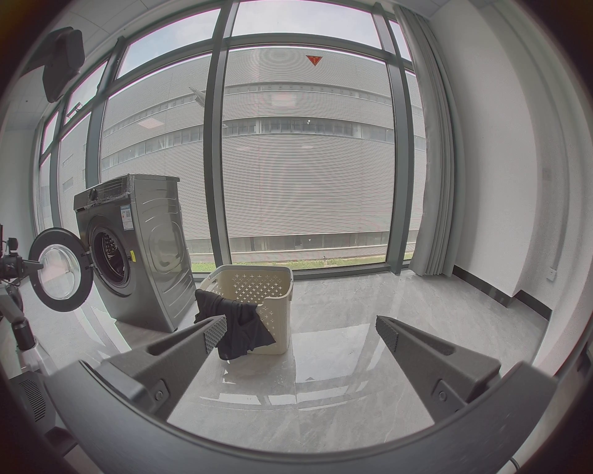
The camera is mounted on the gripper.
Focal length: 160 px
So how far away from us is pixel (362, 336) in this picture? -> 71 centimeters.
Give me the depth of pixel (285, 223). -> 124 centimeters.
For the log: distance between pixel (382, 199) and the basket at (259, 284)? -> 119 centimeters.
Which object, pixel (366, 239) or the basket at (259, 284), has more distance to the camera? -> Pixel (366, 239).
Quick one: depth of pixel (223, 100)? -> 91 centimeters.
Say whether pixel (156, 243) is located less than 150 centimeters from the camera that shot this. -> Yes.
